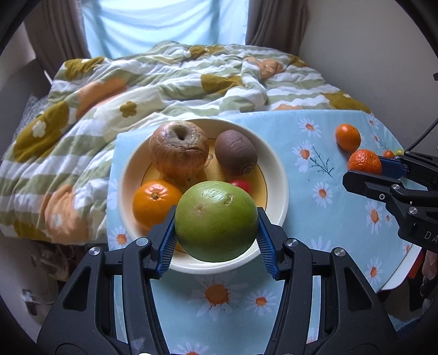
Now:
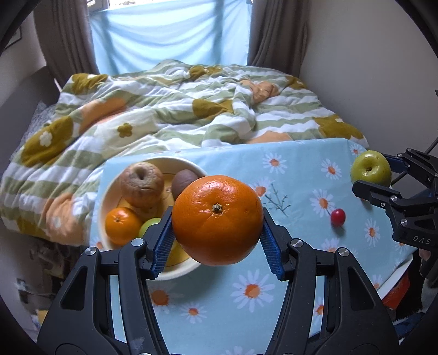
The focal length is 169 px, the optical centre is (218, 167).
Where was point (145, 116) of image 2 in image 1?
[150, 93]
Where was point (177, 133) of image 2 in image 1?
[188, 108]
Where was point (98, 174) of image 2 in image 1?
[102, 158]
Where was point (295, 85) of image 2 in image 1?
[297, 63]
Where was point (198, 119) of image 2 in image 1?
[208, 94]
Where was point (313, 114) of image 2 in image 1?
[320, 90]
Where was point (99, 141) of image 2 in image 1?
[100, 123]
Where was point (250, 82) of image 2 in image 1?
[255, 59]
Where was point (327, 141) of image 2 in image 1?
[346, 111]
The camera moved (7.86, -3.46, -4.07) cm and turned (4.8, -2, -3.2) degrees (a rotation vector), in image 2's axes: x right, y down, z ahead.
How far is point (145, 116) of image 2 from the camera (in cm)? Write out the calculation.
In image 1: (150, 93)
Lens distortion: too large to triangulate
Depth by eye ≈ 62.3 cm
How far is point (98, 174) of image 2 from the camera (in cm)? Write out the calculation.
In image 1: (102, 158)
Lens distortion: too large to triangulate
Depth by eye ≈ 49.9 cm
